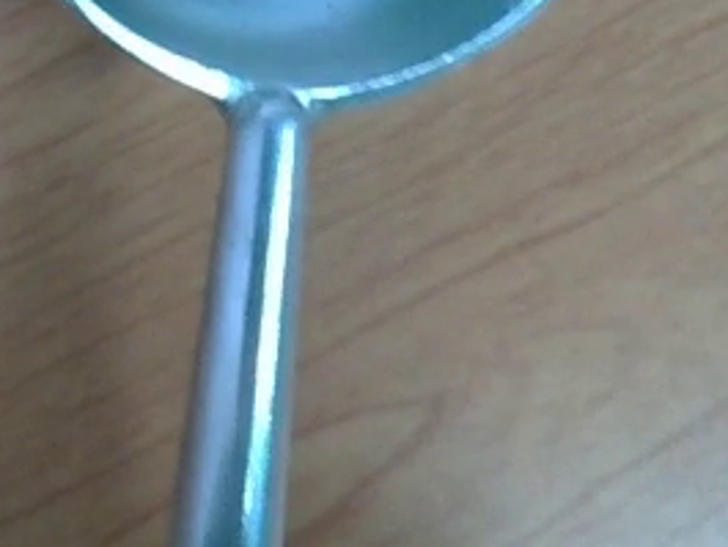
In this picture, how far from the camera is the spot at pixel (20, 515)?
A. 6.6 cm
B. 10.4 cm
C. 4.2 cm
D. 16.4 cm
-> B
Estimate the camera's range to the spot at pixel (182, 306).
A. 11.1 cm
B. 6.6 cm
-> A
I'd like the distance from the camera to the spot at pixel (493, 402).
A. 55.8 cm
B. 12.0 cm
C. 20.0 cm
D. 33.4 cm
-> B
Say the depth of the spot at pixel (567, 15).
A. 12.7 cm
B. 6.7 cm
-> A
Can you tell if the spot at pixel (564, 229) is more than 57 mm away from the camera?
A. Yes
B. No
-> A
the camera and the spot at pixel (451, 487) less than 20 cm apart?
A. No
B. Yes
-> B
